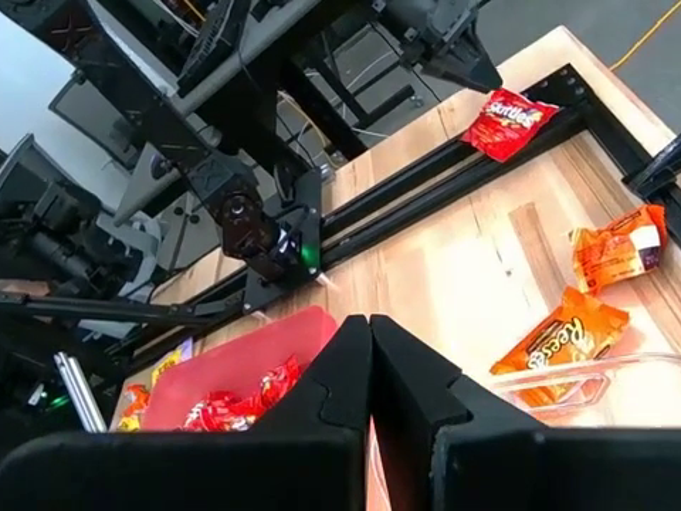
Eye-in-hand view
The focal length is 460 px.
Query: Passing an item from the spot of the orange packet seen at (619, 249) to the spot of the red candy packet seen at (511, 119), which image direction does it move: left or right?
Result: left
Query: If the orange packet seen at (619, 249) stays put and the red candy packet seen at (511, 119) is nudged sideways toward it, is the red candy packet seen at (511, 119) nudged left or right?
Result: right
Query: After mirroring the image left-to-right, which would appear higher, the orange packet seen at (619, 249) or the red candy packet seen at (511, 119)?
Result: the red candy packet
